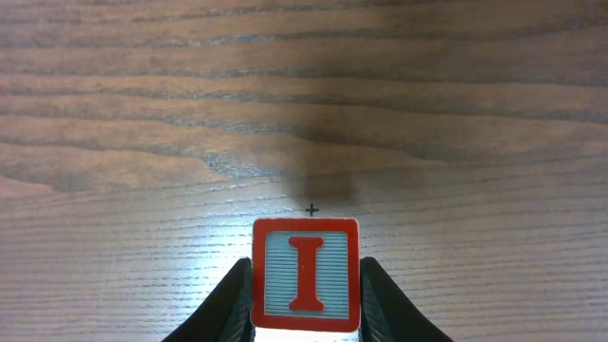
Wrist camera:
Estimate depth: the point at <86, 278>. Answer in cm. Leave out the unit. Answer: 15.7
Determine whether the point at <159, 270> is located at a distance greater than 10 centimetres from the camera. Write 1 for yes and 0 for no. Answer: 1
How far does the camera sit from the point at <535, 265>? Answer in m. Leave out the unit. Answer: 0.139
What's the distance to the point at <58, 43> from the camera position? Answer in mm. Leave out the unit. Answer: 146
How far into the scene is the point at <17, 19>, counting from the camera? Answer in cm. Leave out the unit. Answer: 14.6
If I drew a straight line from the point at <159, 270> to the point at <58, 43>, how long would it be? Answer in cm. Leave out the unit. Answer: 12.0
